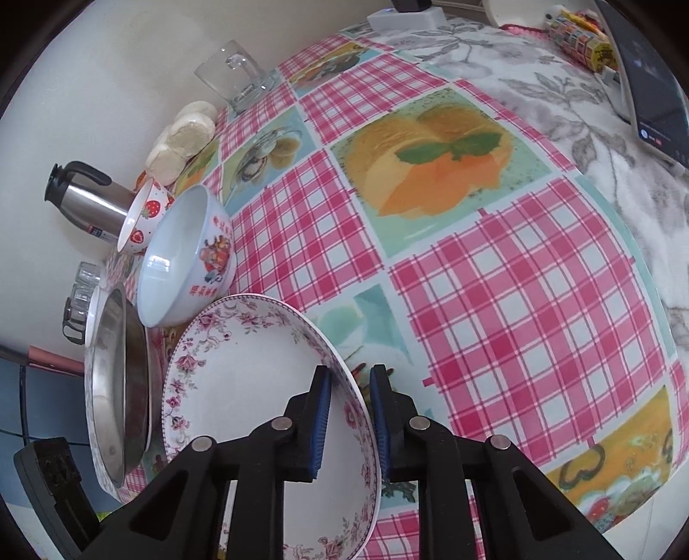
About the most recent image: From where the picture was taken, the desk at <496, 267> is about 11.1 centimetres away.
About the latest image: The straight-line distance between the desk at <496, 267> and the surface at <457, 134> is 9.7 centimetres.
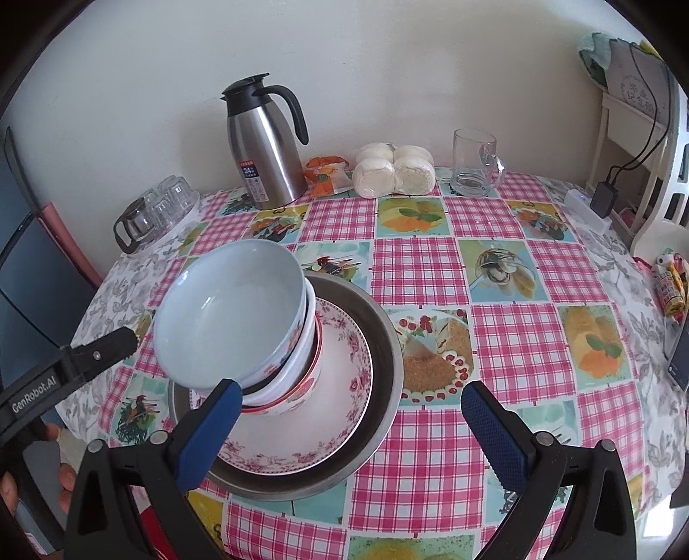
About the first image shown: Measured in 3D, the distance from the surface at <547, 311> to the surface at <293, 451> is 11.6 centimetres.
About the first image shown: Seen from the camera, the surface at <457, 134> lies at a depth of 13.6 centimetres.
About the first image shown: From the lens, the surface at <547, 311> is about 9.5 centimetres away.
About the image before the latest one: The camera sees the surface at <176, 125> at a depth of 27.9 centimetres.
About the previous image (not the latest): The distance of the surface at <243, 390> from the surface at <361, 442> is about 9.0 centimetres.
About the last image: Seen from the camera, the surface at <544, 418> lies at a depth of 19.7 centimetres.
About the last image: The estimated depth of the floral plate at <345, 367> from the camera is 23.8 centimetres.
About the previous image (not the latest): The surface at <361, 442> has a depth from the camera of 10.5 centimetres.
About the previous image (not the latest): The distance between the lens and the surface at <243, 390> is 15.6 centimetres.
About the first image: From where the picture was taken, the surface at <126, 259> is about 40.3 centimetres away.
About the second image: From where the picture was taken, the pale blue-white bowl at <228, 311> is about 17.9 centimetres away.
